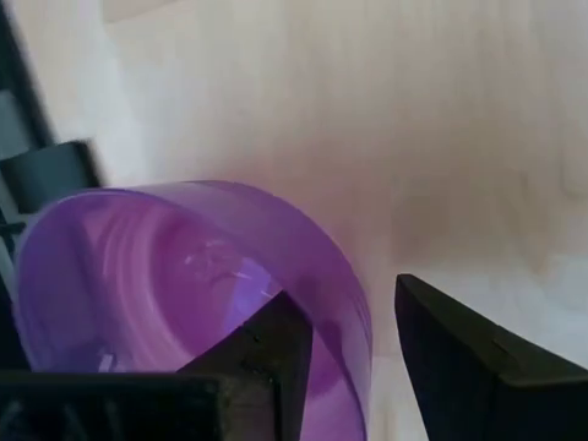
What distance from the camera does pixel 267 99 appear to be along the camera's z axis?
0.126 m

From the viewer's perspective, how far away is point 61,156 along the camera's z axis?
176 mm

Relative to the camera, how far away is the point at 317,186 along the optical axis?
12.8 cm

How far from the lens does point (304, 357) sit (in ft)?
0.271

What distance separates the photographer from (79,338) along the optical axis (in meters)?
0.154

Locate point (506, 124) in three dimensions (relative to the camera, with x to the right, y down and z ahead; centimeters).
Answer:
(5.4, -2.4, 9.7)

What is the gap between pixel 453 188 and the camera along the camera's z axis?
10.8cm

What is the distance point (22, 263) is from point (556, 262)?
166mm

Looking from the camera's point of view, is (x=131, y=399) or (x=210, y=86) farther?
(x=210, y=86)

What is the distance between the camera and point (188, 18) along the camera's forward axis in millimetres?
130

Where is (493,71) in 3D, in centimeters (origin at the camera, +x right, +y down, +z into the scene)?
(4.9, -3.7, 9.5)

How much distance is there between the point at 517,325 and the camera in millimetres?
112

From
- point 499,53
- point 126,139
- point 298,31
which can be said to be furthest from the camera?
point 126,139

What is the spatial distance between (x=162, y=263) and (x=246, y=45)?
0.089 meters

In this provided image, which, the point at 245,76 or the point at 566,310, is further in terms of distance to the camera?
the point at 245,76

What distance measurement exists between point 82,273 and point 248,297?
6.2 cm

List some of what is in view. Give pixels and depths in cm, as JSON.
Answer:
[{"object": "purple bowl", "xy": [165, 282], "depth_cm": 16.2}]
